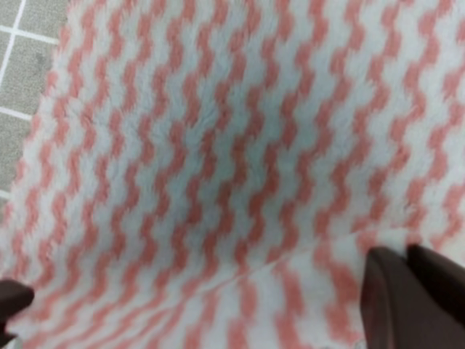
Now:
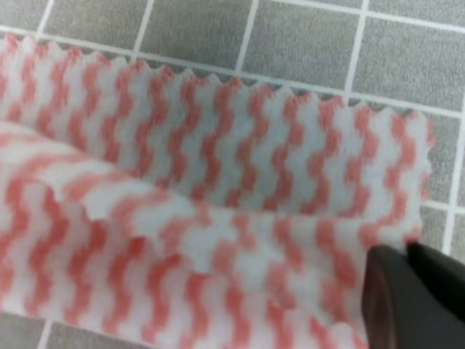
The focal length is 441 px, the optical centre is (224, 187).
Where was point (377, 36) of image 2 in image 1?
out of view
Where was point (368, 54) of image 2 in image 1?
out of view
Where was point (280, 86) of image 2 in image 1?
out of view
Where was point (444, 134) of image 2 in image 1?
out of view
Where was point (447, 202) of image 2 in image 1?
out of view
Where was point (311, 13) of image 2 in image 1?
out of view
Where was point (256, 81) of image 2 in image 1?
out of view
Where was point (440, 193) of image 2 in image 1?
out of view
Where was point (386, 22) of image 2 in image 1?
out of view
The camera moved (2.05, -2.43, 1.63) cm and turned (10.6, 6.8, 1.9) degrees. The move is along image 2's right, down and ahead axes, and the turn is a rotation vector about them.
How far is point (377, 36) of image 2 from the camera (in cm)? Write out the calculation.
In image 1: out of view, so can't triangulate
Estimated depth ≈ 19.5 cm
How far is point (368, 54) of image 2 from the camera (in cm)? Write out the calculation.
In image 1: out of view, so can't triangulate
Estimated depth ≈ 19.4 cm
